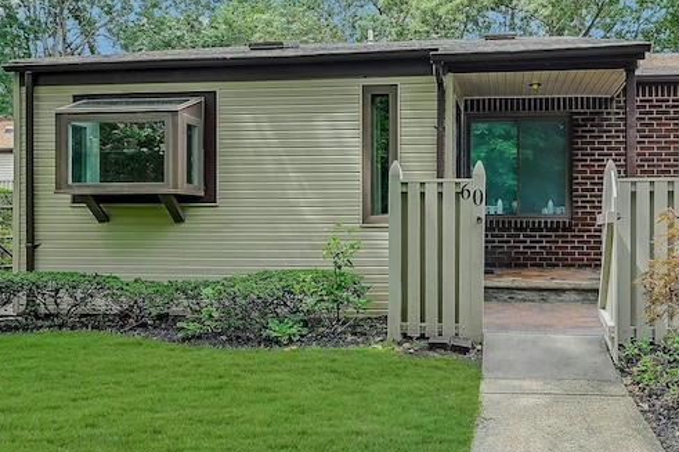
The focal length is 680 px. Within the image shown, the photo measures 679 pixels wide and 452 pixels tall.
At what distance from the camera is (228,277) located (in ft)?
27.7

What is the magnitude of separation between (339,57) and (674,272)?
198 inches

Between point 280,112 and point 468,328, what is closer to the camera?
point 468,328

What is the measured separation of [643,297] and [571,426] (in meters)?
1.88

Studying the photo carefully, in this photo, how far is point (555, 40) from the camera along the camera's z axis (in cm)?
846

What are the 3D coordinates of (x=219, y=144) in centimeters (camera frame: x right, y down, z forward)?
(-142, -101, 889)

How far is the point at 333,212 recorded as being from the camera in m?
8.42

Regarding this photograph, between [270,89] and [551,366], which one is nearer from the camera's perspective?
[551,366]

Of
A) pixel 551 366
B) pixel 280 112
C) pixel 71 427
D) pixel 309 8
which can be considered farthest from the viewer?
pixel 309 8

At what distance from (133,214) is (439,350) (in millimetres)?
4810

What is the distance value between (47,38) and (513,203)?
89.6 feet

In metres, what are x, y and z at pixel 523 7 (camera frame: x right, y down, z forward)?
(5.41, -6.38, 19.43)

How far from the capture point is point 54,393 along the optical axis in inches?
201

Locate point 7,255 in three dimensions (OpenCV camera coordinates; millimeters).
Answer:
(-5582, 521, 12920)

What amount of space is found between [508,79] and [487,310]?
3.36 meters

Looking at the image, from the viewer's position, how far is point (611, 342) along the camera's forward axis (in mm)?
5330

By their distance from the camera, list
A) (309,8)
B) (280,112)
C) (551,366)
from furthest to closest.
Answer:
(309,8) → (280,112) → (551,366)

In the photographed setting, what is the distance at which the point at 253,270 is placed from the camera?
8704mm

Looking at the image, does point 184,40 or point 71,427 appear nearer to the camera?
point 71,427

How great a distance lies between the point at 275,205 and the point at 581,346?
14.4 feet

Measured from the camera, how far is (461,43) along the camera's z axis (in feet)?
29.0

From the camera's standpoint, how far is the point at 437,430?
3911mm

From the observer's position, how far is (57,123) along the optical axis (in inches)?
342
